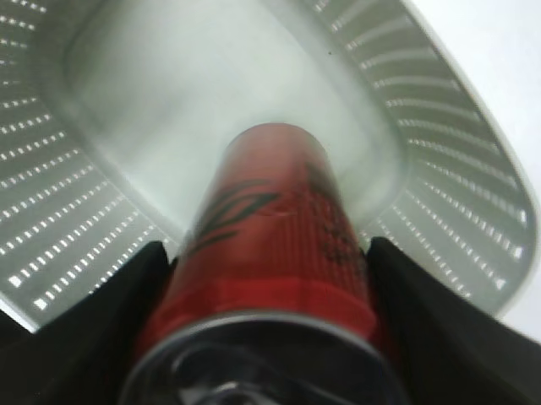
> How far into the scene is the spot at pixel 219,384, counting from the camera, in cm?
6.4
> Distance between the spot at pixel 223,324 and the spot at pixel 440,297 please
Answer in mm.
49
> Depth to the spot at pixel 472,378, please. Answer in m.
0.064
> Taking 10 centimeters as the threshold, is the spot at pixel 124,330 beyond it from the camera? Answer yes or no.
No.
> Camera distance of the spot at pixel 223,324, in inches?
2.5
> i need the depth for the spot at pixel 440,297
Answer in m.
0.087
